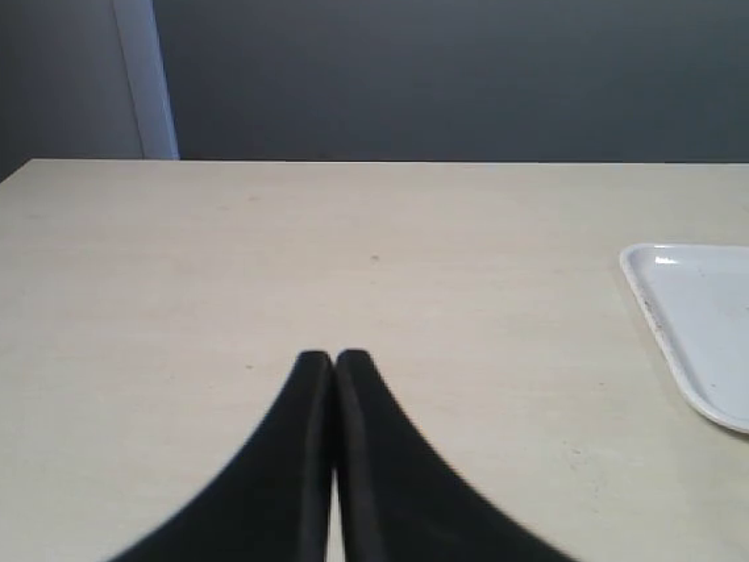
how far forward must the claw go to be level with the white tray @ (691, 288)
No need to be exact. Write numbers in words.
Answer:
Thirty-two centimetres.
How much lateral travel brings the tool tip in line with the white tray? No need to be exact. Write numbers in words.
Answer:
Right by twenty-six centimetres.
